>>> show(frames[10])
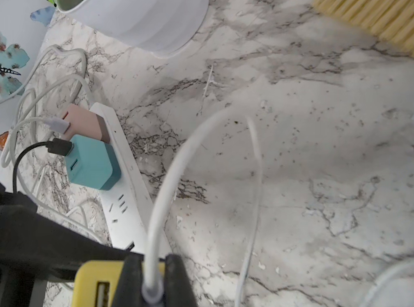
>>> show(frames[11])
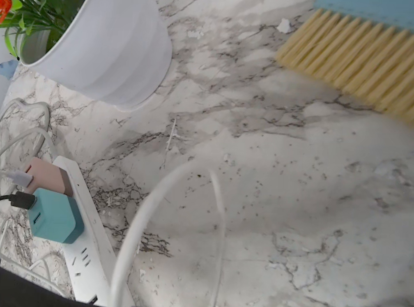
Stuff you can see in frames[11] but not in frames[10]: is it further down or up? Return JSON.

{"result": "up"}

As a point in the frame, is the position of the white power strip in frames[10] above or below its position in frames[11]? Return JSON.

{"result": "above"}

